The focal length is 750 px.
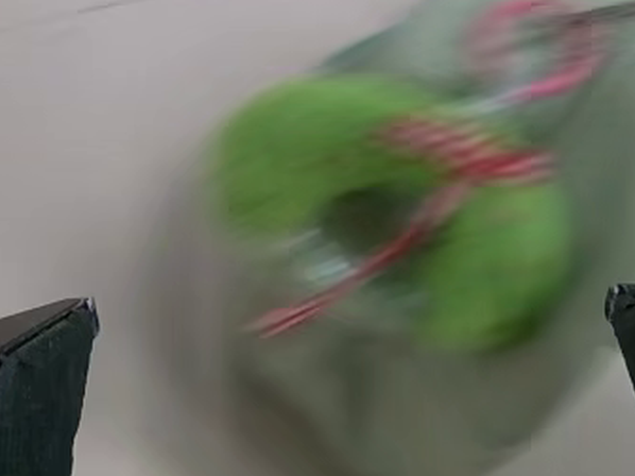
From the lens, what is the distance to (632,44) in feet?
0.585

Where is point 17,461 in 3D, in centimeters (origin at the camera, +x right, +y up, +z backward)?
(-3.0, -2.2, -7.2)

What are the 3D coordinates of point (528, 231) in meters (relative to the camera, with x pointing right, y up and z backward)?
(0.046, 0.001, -0.165)

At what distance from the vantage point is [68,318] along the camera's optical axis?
92 mm

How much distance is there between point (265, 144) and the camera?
0.179m

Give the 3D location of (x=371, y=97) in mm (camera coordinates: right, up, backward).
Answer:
(12, 32, -172)

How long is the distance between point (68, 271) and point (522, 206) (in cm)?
15.3

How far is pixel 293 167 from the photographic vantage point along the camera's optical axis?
7.02 inches

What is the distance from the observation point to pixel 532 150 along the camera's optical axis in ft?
0.579

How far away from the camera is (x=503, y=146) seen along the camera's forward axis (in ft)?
0.554

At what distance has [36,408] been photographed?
78 millimetres

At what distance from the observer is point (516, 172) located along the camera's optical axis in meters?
0.166

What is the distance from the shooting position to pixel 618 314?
0.344 feet
